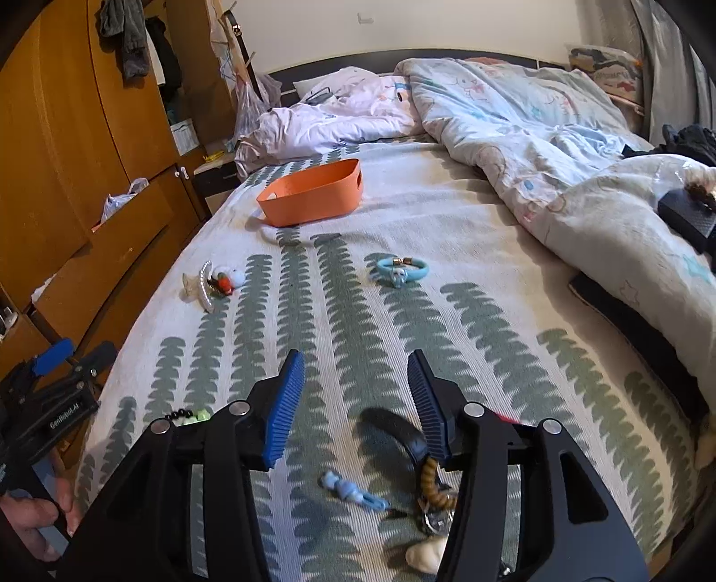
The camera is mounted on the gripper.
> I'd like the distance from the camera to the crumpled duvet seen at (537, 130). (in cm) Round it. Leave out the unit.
65
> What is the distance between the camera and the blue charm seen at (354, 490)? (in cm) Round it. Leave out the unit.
16
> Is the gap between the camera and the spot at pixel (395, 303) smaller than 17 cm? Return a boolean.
False
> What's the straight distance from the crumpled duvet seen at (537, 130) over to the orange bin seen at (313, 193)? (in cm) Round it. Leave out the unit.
78
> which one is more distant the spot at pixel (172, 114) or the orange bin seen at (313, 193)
spot at pixel (172, 114)
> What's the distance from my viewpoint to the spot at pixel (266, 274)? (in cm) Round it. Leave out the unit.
41
